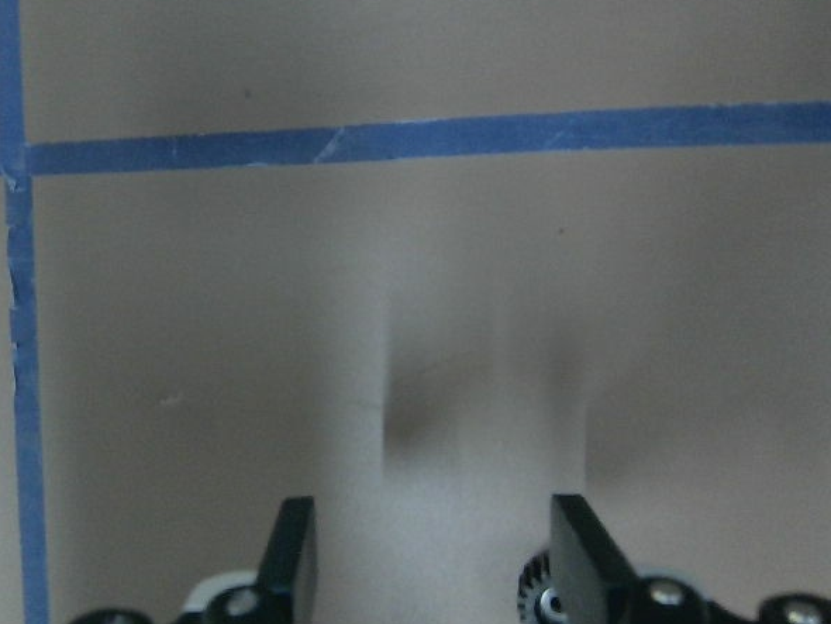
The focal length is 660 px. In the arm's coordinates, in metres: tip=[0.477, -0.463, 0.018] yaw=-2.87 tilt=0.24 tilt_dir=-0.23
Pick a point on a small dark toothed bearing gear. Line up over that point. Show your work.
Small dark toothed bearing gear: at (541, 612)
Where the gripper would land: (443, 499)
Error right in the picture ≈ 0.026 m
Error up in the picture ≈ -0.028 m
Picture right, in the arm's axes = (cos(yaw), sin(yaw)) = (cos(-2.87), sin(-2.87)) = (-0.963, -0.268)
Picture up, in the arm's axes = (-sin(yaw), cos(yaw)) = (0.268, -0.963)
Move = error right × picture right + error up × picture up = 0.026 × (-0.963, -0.268) + (-0.028) × (0.268, -0.963) = (-0.033, 0.020) m
Goal = tip + move = (0.477, -0.463) + (-0.033, 0.020) = (0.444, -0.443) m
Length of the move = √((-0.033)² + 0.020²) = 0.039 m
Lined up before the move (within 0.02 m)? 0.039 ≥ 0.02, so no
